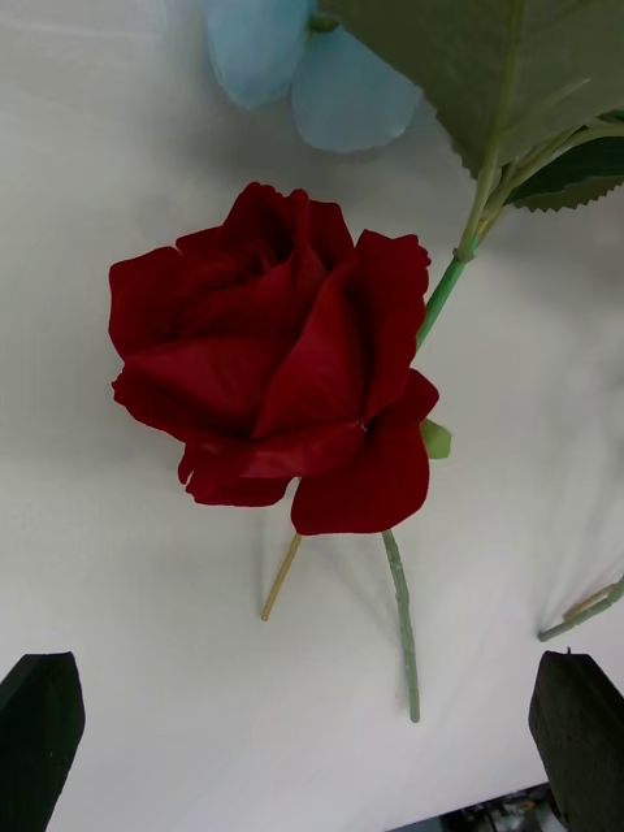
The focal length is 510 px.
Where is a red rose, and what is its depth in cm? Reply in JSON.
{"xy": [273, 342], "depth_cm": 10.5}
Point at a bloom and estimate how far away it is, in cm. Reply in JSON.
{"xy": [338, 91], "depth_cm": 13.7}
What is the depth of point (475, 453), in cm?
23.4
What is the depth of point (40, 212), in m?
0.14
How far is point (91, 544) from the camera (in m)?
0.18
